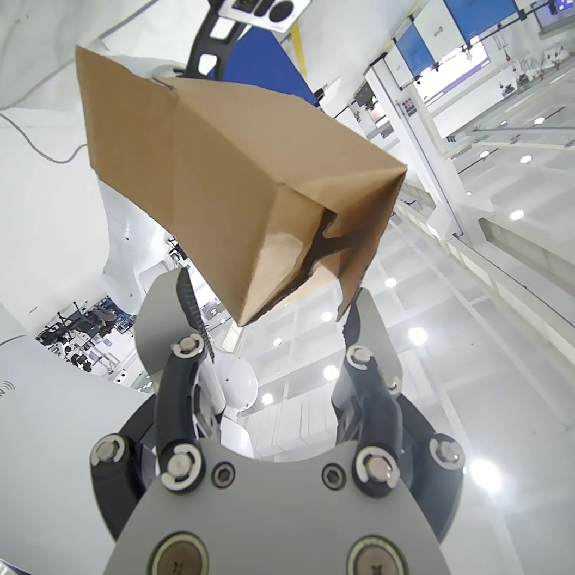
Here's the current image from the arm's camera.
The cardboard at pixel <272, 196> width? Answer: 10.6 centimeters.
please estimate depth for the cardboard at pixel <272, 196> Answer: 8.7 centimeters.
